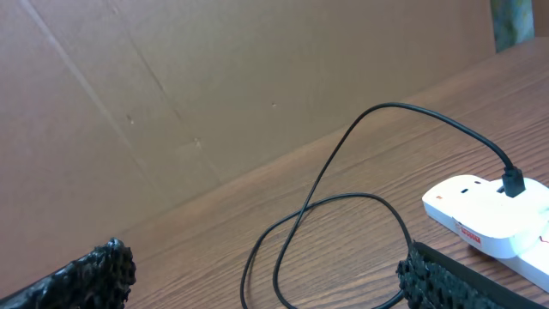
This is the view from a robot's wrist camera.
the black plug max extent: 2.3 centimeters
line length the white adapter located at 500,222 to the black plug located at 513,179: 3.8 centimeters
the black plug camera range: 22.3 centimeters
